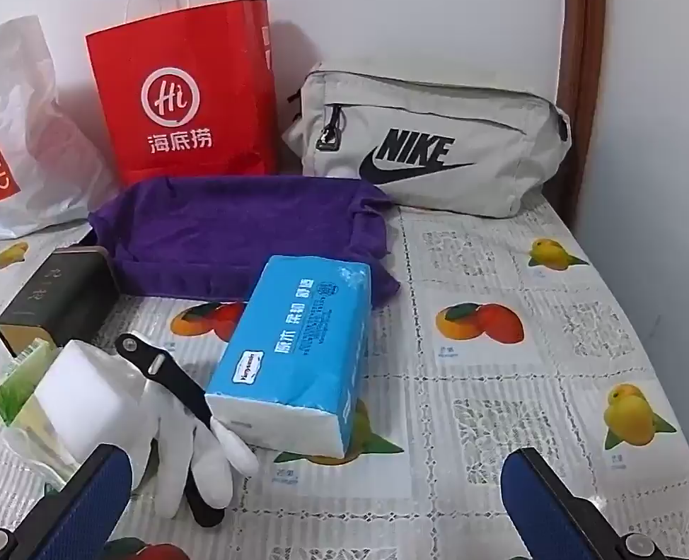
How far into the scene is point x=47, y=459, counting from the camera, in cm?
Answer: 23.4 centimeters
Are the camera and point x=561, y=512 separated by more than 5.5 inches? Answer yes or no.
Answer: No
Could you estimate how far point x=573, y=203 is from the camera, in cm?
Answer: 70.5 centimeters
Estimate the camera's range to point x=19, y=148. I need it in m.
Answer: 0.444 meters
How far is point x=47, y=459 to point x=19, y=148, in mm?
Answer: 435 millimeters
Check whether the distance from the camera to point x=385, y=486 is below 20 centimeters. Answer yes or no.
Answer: No
